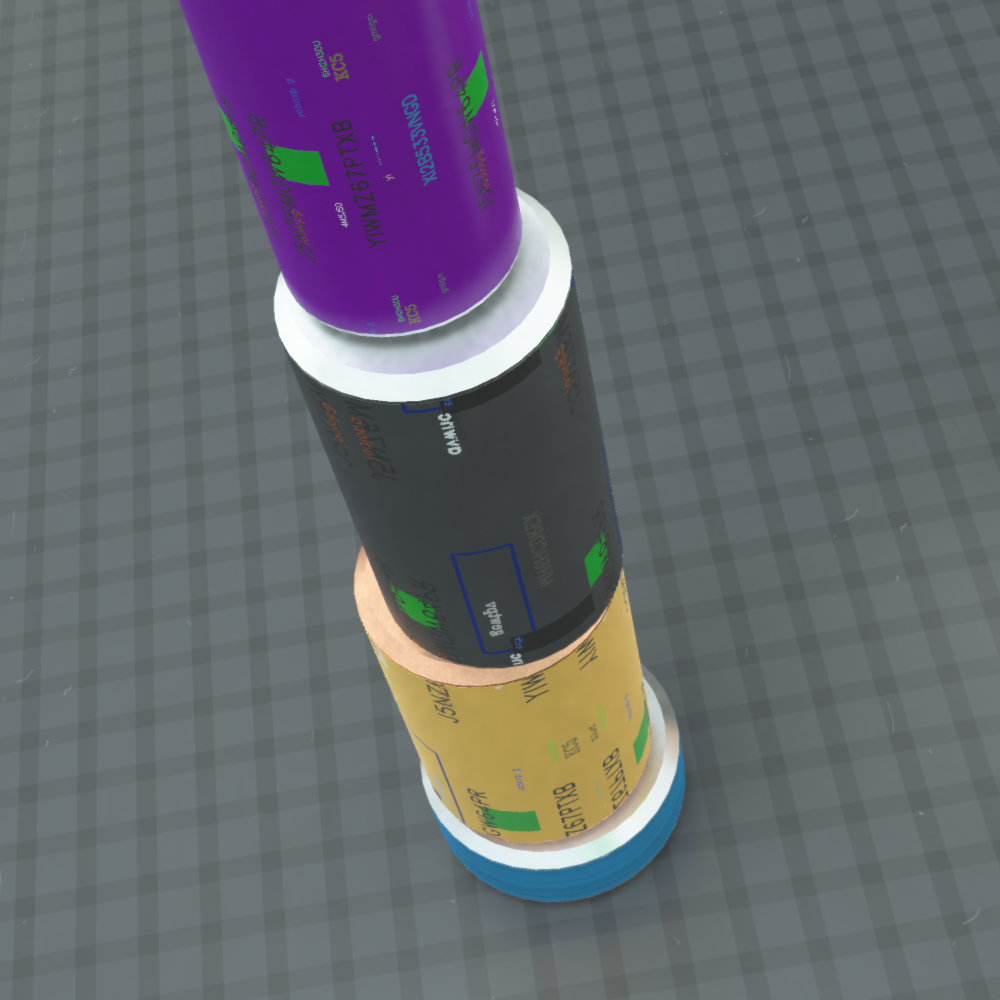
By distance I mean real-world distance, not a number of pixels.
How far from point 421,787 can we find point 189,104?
37.8cm

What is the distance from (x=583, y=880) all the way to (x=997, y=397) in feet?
0.81

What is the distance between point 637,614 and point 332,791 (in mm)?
125

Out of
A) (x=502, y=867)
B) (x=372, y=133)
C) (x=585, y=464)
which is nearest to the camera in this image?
(x=372, y=133)

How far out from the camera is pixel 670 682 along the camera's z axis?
0.62 meters

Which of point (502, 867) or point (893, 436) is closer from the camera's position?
point (502, 867)

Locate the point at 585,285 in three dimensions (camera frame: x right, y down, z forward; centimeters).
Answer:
(3.5, -8.8, 73.3)

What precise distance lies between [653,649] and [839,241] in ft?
0.66

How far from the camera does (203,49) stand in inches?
12.70

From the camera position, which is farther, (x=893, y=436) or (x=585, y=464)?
(x=893, y=436)

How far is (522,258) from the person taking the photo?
15.11 inches

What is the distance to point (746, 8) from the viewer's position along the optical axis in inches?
31.99

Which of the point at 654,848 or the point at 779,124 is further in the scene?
the point at 779,124

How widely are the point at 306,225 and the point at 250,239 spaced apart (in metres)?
0.44

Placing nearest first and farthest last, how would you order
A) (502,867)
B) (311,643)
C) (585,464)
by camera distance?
(585,464)
(502,867)
(311,643)

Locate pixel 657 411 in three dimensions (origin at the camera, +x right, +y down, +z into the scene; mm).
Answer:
(61, -34, 690)

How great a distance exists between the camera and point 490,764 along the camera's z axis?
0.51m

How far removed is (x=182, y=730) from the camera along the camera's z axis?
642mm

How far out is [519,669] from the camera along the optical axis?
47.0 centimetres

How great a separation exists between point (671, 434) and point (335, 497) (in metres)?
0.13

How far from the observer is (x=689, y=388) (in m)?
0.69

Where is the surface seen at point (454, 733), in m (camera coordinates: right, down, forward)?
(-0.013, 0.065, 0.498)

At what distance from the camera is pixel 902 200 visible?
0.73 metres
